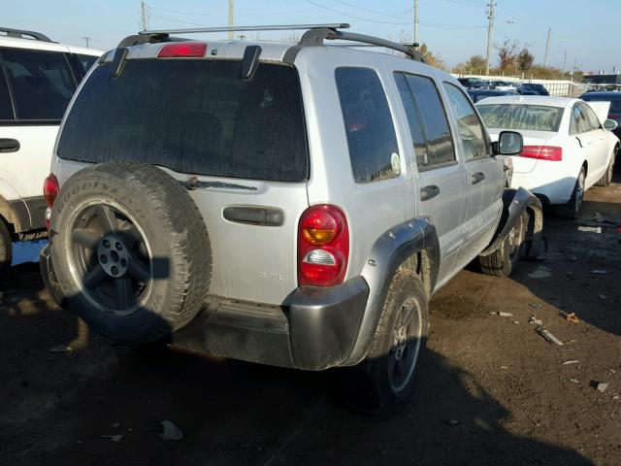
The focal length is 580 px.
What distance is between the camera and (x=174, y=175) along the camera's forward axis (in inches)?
115

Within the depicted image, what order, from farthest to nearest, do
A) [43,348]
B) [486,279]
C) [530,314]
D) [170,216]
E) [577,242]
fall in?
[577,242] → [486,279] → [530,314] → [43,348] → [170,216]

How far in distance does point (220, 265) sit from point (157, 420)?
1.11m

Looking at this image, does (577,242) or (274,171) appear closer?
(274,171)

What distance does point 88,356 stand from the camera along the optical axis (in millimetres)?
4090

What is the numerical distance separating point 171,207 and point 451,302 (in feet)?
11.0

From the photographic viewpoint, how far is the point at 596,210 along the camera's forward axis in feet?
30.8

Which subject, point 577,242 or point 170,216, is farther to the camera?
point 577,242

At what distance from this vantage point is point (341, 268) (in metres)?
2.69

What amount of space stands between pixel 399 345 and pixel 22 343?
110 inches

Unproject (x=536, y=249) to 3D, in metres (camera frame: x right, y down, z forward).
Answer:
(2.54, 0.19, 6.52)

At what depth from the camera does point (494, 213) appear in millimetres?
5188

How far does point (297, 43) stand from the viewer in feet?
9.64

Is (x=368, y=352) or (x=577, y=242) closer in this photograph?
(x=368, y=352)

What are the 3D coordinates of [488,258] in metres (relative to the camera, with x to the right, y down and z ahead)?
(1.79, 0.26, 5.83)

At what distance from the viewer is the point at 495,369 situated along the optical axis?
13.1ft

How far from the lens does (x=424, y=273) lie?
3.73 meters

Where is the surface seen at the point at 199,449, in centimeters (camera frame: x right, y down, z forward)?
(-58, 114, 305)

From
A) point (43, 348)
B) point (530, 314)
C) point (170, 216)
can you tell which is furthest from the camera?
point (530, 314)

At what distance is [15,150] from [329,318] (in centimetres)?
383

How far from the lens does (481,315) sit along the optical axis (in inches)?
197

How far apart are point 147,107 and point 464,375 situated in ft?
8.61

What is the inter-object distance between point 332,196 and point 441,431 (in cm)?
155
